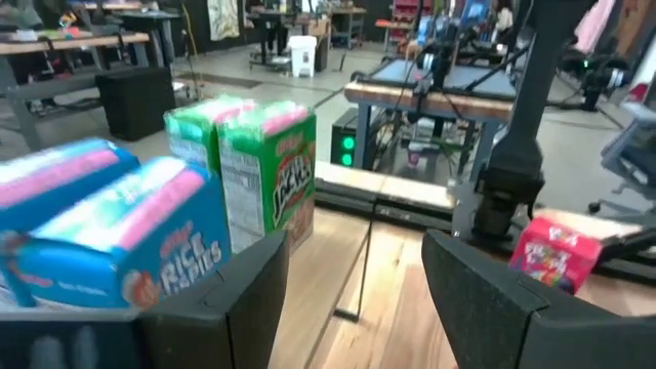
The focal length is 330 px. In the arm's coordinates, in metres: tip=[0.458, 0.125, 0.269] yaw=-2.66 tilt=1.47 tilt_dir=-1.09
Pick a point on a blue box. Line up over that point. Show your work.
Blue box: pixel (126, 249)
Spot straight below the gripper: below the picture
Error right in the picture ≈ -0.080 m
Error up in the picture ≈ 0.002 m
Picture right, in the arm's axes = (cos(yaw), sin(yaw)) = (cos(-2.66), sin(-2.66)) = (-0.886, -0.463)
Picture up, in the arm's axes = (-sin(yaw), cos(yaw)) = (0.463, -0.886)
Move = error right * picture right + error up * picture up = -0.080 * (-0.886, -0.463) + 0.002 * (0.463, -0.886) = (0.072, 0.035) m
Target = tip + move = (0.458, 0.125) + (0.072, 0.035) = (0.530, 0.160) m
Length of the move = sqrt(0.072^2 + 0.035^2) = 0.080 m
Lined up before the move (within 0.02 m)? 0.080 >= 0.02, so no
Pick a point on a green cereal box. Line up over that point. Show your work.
Green cereal box: pixel (268, 138)
Spot straight below the gripper: below the picture
Error right in the picture ≈ -0.053 m
Error up in the picture ≈ 0.124 m
Picture right, in the arm's axes = (cos(yaw), sin(yaw)) = (cos(-2.66), sin(-2.66)) = (-0.886, -0.463)
Picture up, in the arm's axes = (-sin(yaw), cos(yaw)) = (0.463, -0.886)
Move = error right * picture right + error up * picture up = -0.053 * (-0.886, -0.463) + 0.124 * (0.463, -0.886) = (0.104, -0.085) m
Target = tip + move = (0.458, 0.125) + (0.104, -0.085) = (0.562, 0.040) m
Length of the move = sqrt(0.104^2 + (-0.085)^2) = 0.134 m
Lined up before the move (within 0.02 m)? 0.134 >= 0.02, so no
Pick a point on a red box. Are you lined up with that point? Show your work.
Red box: pixel (557, 252)
Spot straight below the gripper: below the picture
Error right in the picture ≈ 0.253 m
Error up in the picture ≈ 0.219 m
Picture right, in the arm's axes = (cos(yaw), sin(yaw)) = (cos(-2.66), sin(-2.66)) = (-0.886, -0.463)
Picture up, in the arm's axes = (-sin(yaw), cos(yaw)) = (0.463, -0.886)
Move = error right * picture right + error up * picture up = 0.253 * (-0.886, -0.463) + 0.219 * (0.463, -0.886) = (-0.123, -0.311) m
Target = tip + move = (0.458, 0.125) + (-0.123, -0.311) = (0.335, -0.186) m
Length of the move = sqrt((-0.123)^2 + (-0.311)^2) = 0.334 m
Lined up (within 0.02 m)? 0.334 >= 0.02, so no
